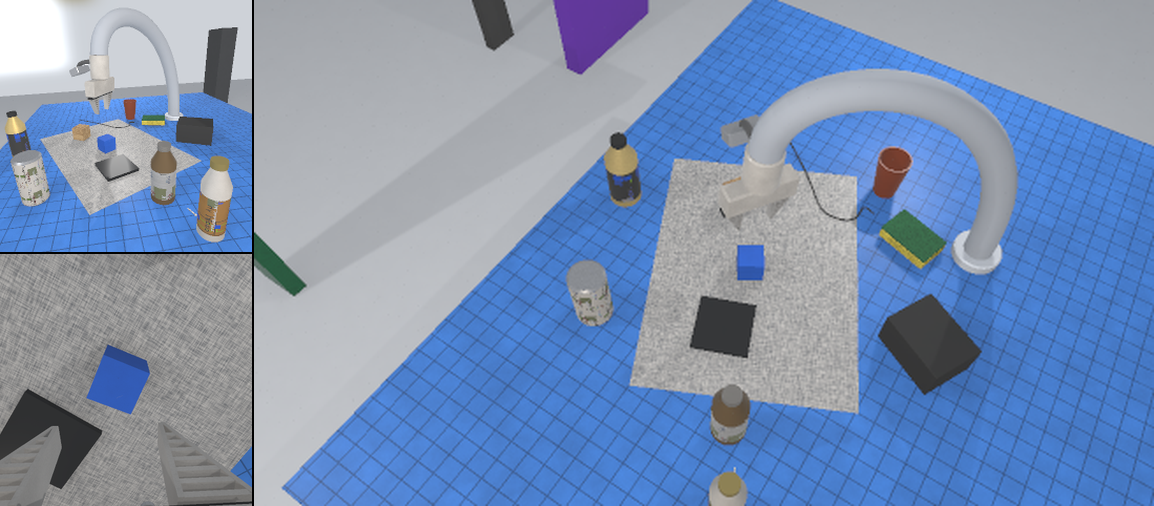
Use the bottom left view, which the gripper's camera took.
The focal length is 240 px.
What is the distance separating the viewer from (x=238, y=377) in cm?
27.7

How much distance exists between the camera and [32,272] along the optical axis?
24.3 centimetres

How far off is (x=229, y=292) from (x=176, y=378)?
0.108m

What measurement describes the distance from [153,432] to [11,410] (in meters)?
0.175

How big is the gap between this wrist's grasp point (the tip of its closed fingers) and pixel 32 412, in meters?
0.178

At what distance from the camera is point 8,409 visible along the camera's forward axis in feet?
0.969

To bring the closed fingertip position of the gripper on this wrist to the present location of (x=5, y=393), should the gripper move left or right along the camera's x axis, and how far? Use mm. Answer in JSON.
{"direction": "left", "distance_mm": 131}

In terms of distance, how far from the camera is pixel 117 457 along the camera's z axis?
12.51 inches

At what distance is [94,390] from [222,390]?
0.505 feet

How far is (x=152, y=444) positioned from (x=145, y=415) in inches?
1.72

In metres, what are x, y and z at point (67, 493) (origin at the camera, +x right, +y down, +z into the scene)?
(-0.081, 0.159, 0.339)

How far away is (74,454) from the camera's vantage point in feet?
1.003

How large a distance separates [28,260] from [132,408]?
178mm

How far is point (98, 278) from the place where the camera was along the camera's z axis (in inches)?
9.60

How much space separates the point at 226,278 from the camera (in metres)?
0.241

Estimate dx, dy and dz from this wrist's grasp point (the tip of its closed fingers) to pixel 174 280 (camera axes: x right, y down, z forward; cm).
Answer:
(5.9, -13.4, 10.4)

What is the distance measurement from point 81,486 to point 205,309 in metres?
0.279

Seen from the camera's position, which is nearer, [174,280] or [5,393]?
[174,280]

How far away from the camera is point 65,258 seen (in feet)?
0.782

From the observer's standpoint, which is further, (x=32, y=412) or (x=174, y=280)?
(x=32, y=412)

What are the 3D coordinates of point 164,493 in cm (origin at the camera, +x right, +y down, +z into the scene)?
(5.5, 16.1, 33.8)

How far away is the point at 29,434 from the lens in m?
0.297

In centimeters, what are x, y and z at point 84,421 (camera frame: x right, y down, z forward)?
(-5.0, 5.1, 29.8)
